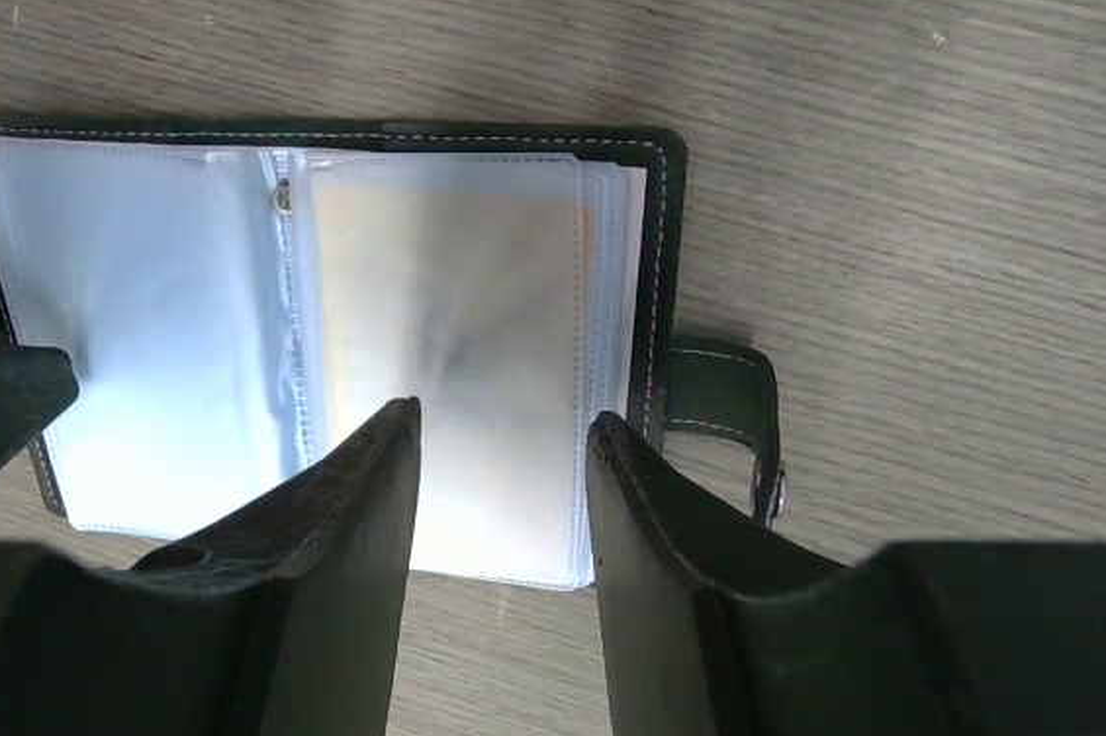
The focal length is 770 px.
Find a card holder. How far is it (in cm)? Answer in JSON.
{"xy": [147, 247], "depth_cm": 16.2}
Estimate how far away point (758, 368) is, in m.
0.152
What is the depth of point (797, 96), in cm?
13.5
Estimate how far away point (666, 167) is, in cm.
14.1
